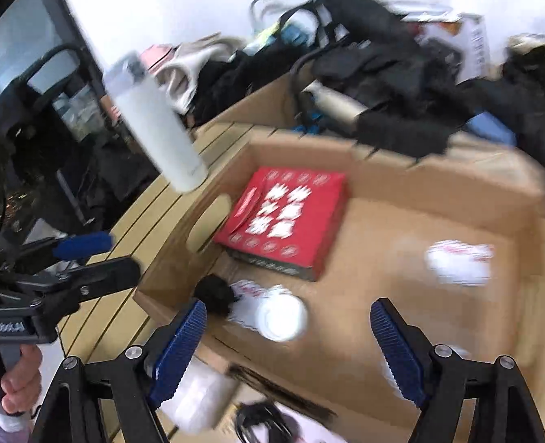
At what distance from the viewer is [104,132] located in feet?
2.208

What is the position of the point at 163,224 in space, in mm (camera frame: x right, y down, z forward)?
(-161, 3, 344)

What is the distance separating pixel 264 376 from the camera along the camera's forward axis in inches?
5.13

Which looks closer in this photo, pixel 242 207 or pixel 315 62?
pixel 242 207

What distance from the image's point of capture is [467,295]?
156 millimetres

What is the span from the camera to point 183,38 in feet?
3.322

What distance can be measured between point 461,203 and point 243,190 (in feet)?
0.749

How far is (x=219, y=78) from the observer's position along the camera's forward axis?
0.510m

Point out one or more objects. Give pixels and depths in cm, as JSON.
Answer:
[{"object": "white lid", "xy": [281, 317], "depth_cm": 18.9}]

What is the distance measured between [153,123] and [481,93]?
1.902ft

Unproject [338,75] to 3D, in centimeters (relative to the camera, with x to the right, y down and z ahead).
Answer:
(11.1, -25.7, 37.5)

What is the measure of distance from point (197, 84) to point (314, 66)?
0.874 ft

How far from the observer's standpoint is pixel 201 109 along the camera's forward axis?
1.681 feet

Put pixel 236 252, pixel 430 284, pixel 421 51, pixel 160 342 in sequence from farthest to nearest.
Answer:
1. pixel 421 51
2. pixel 236 252
3. pixel 430 284
4. pixel 160 342

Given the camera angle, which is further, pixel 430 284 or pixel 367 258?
pixel 367 258

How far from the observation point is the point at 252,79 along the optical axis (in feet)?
1.683

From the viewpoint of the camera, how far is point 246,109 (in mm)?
519

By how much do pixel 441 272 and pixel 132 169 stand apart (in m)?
0.758
